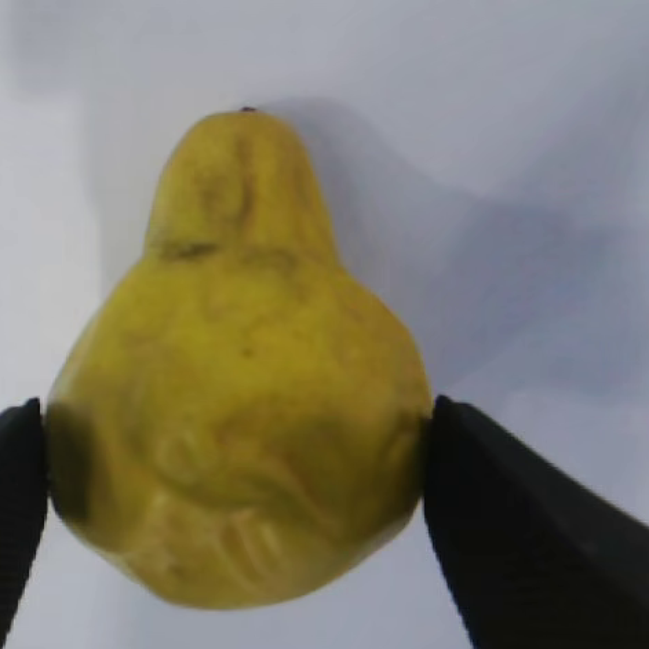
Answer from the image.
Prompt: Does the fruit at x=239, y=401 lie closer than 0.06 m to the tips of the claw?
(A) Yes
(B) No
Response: (A) Yes

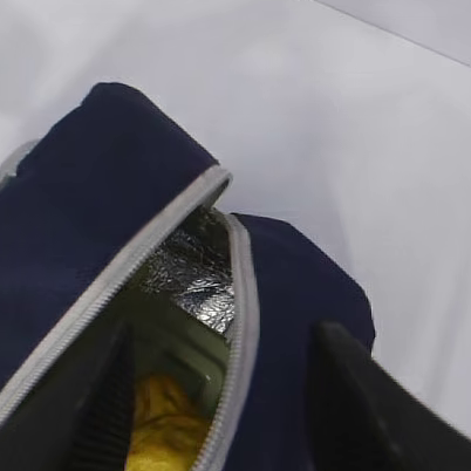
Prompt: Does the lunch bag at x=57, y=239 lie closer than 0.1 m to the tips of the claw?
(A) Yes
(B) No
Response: (A) Yes

